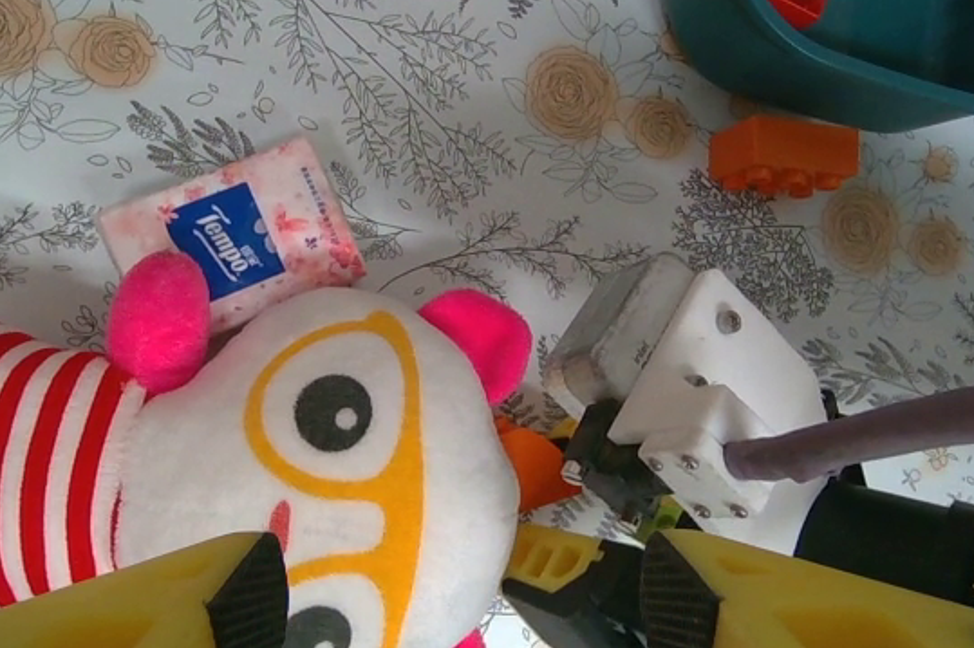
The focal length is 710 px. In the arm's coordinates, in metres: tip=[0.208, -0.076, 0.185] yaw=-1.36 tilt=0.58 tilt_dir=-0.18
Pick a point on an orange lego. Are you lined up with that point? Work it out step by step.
Orange lego: pixel (772, 156)
Spot straight below the gripper: (376, 465)
Error right in the image ≈ 0.160 m
Error up in the image ≈ 0.105 m
Image right, in the arm's axes = (cos(yaw), sin(yaw)) = (cos(-1.36), sin(-1.36)) = (0.209, -0.978)
Image up, in the arm's axes = (-sin(yaw), cos(yaw)) = (0.978, 0.209)
Move = error right * image right + error up * image up = 0.160 * (0.209, -0.978) + 0.105 * (0.978, 0.209) = (0.136, -0.135) m
Target = tip + move = (0.208, -0.076) + (0.136, -0.135) = (0.344, -0.211) m
Distance to move = sqrt(0.136^2 + (-0.135)^2) = 0.192 m
Lined up (within 0.02 m)? 0.192 >= 0.02, so no
